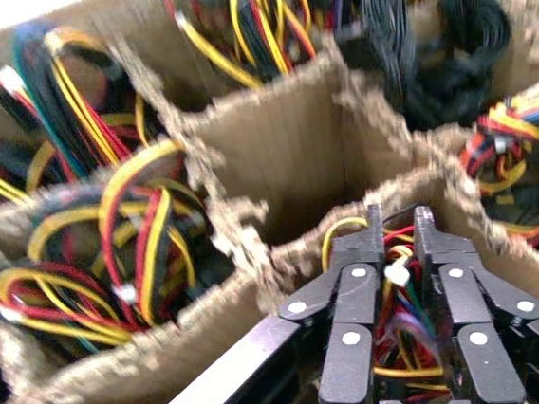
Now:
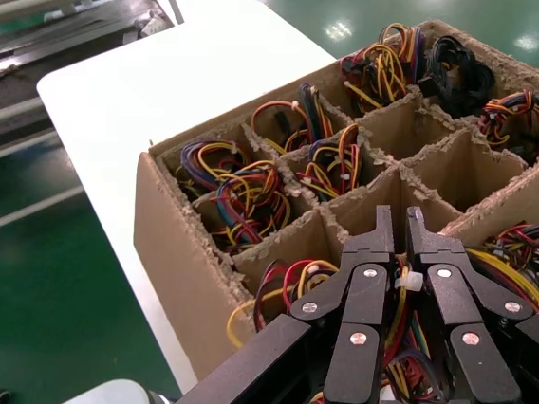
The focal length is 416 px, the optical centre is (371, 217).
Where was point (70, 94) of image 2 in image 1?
out of view
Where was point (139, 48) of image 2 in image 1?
out of view
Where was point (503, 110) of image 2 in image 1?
[527, 134]
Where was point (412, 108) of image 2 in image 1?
[327, 93]
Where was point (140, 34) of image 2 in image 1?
out of view
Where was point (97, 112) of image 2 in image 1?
out of view
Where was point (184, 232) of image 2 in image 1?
out of view
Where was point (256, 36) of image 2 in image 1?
out of view
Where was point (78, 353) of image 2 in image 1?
out of view
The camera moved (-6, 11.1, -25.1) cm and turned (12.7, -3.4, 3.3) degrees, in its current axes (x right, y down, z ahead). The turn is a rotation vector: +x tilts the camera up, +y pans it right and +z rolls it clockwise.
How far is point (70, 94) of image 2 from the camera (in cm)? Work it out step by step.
Match in image 1: out of view, so can't triangulate
Depth ≈ 92.8 cm
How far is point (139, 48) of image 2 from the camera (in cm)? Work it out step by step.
Match in image 1: out of view, so can't triangulate
Depth ≈ 103.3 cm
